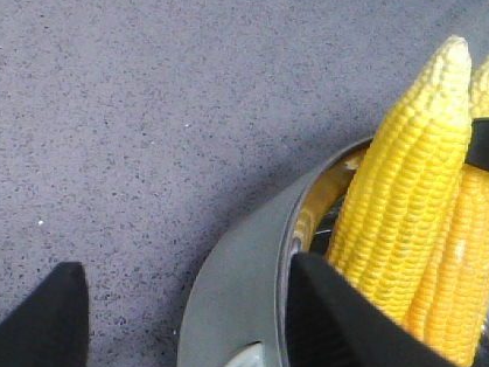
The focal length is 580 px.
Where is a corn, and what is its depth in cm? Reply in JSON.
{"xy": [403, 189], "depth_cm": 26.8}
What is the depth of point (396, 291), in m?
0.29
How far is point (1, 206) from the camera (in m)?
0.35
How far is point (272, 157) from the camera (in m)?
0.46
